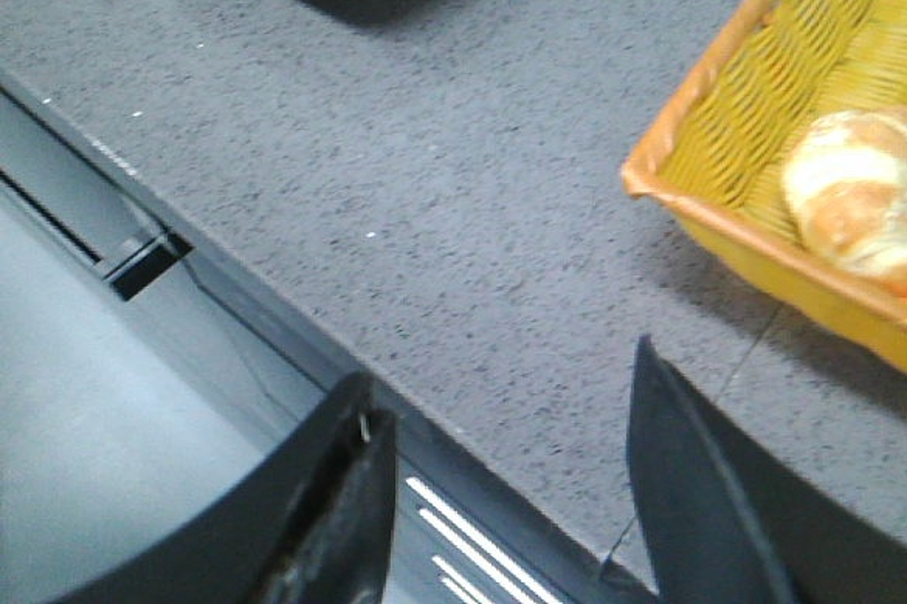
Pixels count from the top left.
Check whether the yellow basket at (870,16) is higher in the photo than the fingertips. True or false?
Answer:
True.
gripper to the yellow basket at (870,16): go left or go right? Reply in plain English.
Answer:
Right for the yellow basket at (870,16).
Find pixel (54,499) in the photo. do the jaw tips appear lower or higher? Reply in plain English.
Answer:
The jaw tips are higher in the photo.
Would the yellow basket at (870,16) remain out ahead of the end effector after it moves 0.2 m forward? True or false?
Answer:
true
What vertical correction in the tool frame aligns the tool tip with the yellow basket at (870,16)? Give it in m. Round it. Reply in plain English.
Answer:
Just 0.02 m up.
